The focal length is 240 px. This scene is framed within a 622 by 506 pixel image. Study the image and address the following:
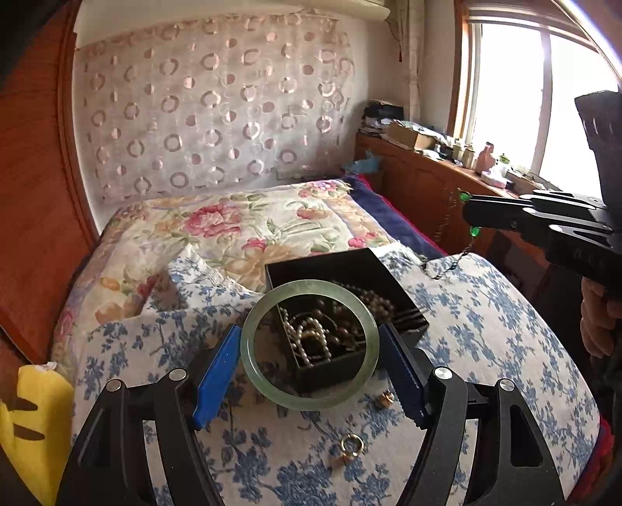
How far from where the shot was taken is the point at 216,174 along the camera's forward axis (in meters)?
1.754

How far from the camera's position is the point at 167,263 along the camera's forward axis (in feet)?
2.453

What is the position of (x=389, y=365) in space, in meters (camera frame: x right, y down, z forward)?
(0.035, 0.044, 0.094)

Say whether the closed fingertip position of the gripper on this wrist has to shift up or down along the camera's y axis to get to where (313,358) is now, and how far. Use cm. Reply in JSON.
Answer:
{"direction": "down", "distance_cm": 5.4}

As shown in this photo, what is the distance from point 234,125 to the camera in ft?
5.166

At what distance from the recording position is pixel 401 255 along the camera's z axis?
0.836 m

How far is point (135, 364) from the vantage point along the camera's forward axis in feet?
0.637

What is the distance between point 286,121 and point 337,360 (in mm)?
1978

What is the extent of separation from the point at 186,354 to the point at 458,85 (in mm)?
2177

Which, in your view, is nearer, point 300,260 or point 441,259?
point 300,260

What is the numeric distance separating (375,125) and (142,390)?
2236 mm

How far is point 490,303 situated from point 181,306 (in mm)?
650

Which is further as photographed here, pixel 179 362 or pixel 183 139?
pixel 183 139

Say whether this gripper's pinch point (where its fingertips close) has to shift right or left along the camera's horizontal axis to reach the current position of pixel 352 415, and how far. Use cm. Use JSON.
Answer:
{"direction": "right", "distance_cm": 3.8}

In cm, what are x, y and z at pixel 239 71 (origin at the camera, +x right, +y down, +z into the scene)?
(-53.4, -145.5, 130.0)

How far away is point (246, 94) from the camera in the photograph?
1446 millimetres

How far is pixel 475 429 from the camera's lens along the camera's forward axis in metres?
0.154

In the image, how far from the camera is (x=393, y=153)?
64.25 inches

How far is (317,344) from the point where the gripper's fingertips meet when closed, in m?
0.101

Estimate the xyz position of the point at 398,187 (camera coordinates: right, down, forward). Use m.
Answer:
(0.671, -0.591, 1.677)

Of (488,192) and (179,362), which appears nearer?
(179,362)

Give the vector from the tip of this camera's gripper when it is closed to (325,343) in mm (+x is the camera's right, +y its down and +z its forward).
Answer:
(14, 38, 85)

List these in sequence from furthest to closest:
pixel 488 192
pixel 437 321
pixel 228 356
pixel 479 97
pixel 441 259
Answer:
1. pixel 479 97
2. pixel 488 192
3. pixel 441 259
4. pixel 437 321
5. pixel 228 356

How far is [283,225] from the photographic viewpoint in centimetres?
99.2

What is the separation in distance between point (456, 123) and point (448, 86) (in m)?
0.329

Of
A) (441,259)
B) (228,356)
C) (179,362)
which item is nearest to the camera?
(228,356)

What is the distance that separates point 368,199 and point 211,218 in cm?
80.7
